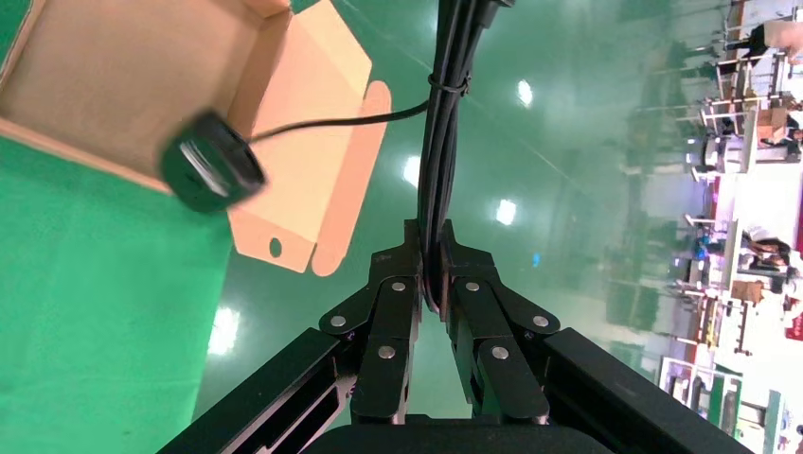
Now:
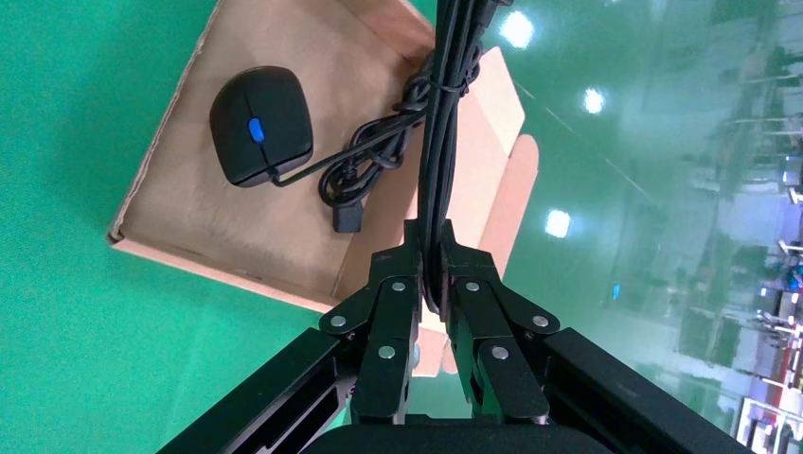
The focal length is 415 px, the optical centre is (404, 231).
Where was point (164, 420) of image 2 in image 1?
[43, 285]
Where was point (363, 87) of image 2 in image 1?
[213, 30]
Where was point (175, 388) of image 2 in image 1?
[53, 259]
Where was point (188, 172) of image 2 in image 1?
[53, 83]
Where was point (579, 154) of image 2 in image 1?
hidden
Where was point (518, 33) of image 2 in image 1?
out of view
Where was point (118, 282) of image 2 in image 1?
out of view
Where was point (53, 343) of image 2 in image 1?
out of view
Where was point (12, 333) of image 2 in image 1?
out of view
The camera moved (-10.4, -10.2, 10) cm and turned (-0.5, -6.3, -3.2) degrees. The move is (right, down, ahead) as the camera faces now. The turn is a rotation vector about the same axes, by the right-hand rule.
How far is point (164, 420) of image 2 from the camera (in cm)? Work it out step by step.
Same point in image 1: (43, 285)
Lens distortion: small
Corrected for the turn = (43, 285) rotated by (0.5, 6.3, 3.2) degrees = (115, 260)
Disparity in y = 260 - 420 = -160 px
Pixels from centre = 260 - 231 = 29 px
Depth = (focal length * move down - pixels from centre * move ahead) / disparity = (415 * (-10.2) - 29 * 10) / (-160) = (-4233 - 290) / (-160) = -4523 / (-160) = 28.3 cm
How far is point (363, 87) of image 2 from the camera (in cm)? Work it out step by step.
Same point in image 1: (213, 30)
Lens distortion: small
Corrected for the turn = (213, 30) rotated by (0.5, 6.3, 3.2) degrees = (276, 25)
Disparity in x = 276 - 363 = -87 px
Pixels from centre = 276 - 404 = -128 px
Depth = (focal length * move right - pixels from centre * move ahead) / disparity = (415 * (-10.4) - (-128) * 10) / (-87) = (-4316 - (-1280)) / (-87) = -3036 / (-87) = 34.9 cm
